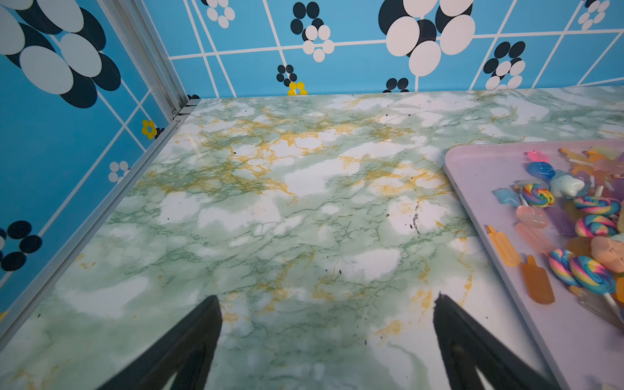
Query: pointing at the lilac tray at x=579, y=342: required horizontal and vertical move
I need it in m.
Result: right by 0.174; down by 0.070
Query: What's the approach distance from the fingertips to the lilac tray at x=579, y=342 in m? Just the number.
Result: 0.024
